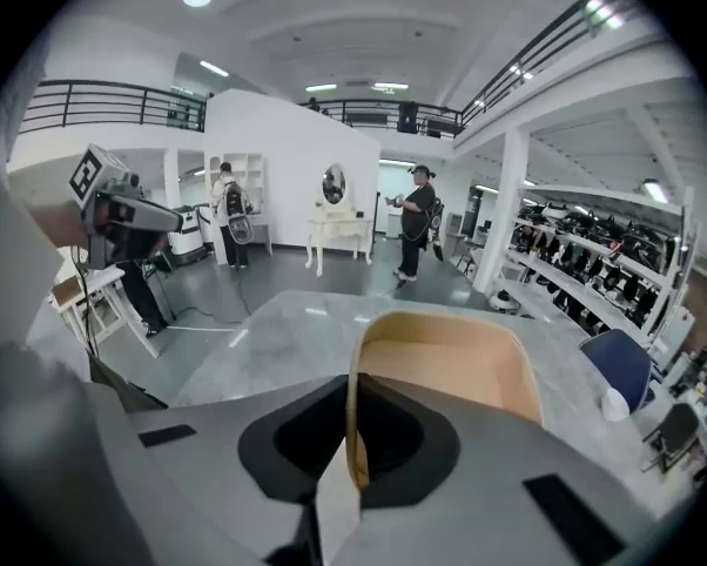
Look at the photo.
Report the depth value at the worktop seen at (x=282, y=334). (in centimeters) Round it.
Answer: 44 cm
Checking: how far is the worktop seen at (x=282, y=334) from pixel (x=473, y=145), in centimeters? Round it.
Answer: 413 cm
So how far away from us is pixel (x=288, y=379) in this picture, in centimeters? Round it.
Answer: 32 cm
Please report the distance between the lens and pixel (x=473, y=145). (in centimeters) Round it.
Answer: 245 cm
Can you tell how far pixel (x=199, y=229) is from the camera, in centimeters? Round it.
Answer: 296 cm
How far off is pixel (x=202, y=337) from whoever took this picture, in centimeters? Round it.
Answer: 131 cm
